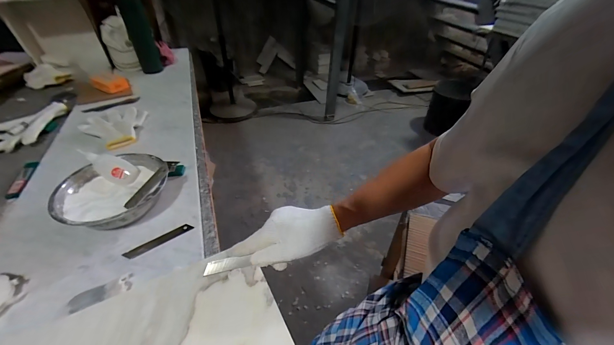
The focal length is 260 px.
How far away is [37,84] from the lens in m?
0.84

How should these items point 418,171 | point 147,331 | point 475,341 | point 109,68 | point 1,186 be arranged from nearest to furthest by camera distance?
1. point 475,341
2. point 147,331
3. point 418,171
4. point 1,186
5. point 109,68

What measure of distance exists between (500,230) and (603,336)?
2.34 inches

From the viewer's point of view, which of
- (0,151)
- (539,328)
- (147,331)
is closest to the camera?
(539,328)

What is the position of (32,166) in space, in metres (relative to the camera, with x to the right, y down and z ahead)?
(-0.577, -0.014, 0.548)

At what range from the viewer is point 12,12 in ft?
2.78

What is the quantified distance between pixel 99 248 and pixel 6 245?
149 mm

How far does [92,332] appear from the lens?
0.31m

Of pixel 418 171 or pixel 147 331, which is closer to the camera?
pixel 147 331

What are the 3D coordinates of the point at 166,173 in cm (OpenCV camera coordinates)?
(-24.4, 0.3, 45.1)

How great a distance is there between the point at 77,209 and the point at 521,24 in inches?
91.12

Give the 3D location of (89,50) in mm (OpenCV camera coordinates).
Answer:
(-767, -432, 919)

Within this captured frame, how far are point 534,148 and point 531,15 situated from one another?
2.06 m

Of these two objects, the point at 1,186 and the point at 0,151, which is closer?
the point at 1,186

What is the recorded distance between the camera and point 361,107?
258.5 centimetres

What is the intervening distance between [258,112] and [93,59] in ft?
5.12

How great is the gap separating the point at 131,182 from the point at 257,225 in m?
1.08

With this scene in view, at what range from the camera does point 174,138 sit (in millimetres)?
635

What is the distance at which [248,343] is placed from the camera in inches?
11.85

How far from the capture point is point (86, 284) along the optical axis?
358 millimetres

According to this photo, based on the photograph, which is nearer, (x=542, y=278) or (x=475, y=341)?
(x=542, y=278)

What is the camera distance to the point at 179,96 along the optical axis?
0.79 metres

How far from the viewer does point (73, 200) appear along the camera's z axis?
43.3 cm
